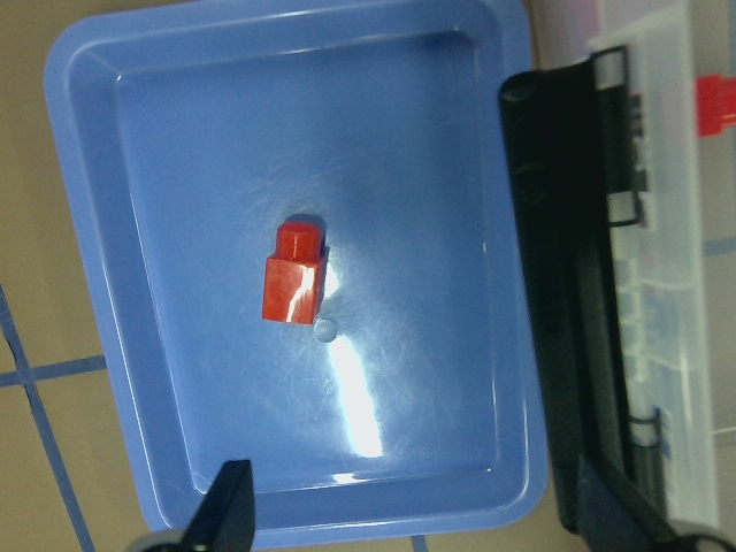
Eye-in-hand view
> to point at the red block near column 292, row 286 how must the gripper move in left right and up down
5.9 centimeters left, 3.6 centimeters up
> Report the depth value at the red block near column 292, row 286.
30.7 centimeters
